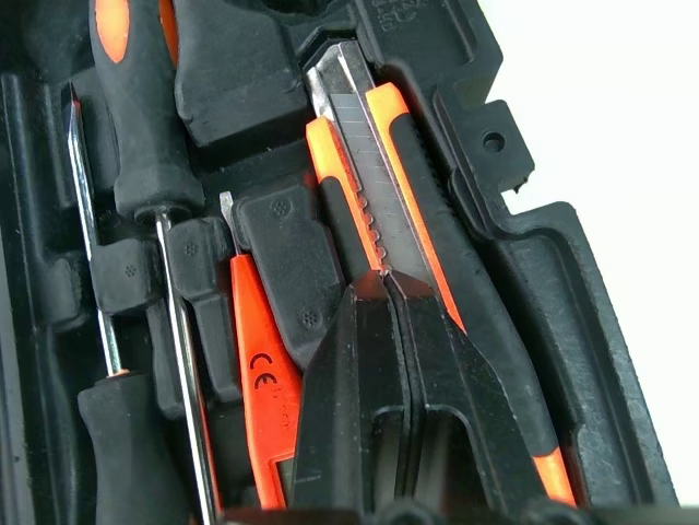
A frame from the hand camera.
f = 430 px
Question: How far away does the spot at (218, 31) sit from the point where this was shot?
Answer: 115 mm

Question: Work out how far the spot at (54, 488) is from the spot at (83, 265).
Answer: 54 mm

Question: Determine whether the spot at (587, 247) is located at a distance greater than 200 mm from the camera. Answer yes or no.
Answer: no

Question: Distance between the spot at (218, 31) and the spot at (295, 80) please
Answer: 24 mm

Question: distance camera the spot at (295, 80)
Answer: 119 mm

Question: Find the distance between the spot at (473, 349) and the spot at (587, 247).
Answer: 33 mm

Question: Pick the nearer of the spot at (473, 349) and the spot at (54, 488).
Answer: the spot at (473, 349)

